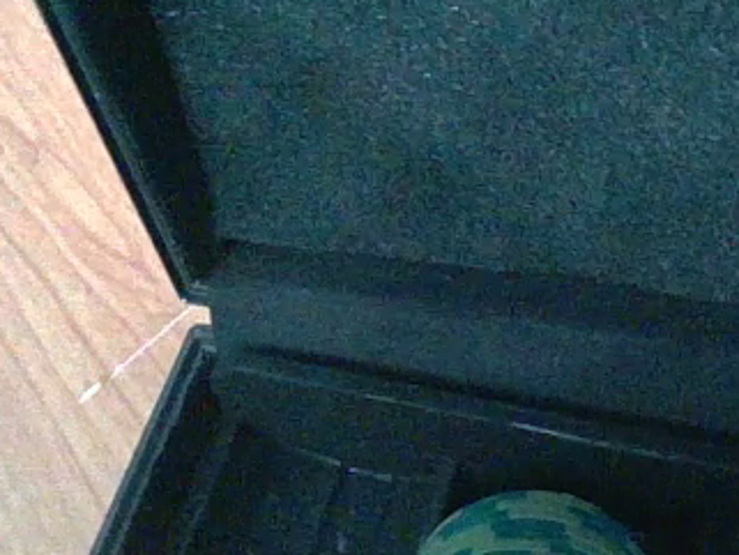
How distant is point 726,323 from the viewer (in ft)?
0.406

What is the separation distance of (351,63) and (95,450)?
0.115 m

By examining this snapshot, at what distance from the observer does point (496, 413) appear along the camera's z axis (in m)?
0.137

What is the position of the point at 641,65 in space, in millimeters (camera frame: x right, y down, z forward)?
(34, -26, 111)

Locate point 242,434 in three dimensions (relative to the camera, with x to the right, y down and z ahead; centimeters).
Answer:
(-2.3, 2.9, 16.9)

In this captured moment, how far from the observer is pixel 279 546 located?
0.165 meters

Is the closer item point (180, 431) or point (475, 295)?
point (475, 295)

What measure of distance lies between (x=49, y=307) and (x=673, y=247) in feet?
0.527

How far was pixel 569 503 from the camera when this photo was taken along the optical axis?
0.120 meters

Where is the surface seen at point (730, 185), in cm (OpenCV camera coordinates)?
(4.8, -1.2, 11.6)

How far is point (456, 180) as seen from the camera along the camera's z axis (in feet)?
0.446

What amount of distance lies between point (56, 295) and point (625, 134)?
6.29 inches

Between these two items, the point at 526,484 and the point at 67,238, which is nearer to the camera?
the point at 526,484

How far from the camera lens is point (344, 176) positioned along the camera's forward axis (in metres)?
0.145

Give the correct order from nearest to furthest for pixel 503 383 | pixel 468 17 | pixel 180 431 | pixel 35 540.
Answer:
pixel 468 17 < pixel 503 383 < pixel 180 431 < pixel 35 540

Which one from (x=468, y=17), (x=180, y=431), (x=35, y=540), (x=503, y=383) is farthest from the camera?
(x=35, y=540)

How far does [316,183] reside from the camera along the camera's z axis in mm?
148

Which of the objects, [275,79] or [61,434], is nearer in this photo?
[275,79]

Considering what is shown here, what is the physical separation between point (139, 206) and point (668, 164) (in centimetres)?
8.5

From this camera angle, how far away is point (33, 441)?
0.212 metres

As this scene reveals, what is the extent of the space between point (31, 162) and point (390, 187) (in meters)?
0.152

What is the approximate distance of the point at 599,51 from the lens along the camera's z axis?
11.3 cm
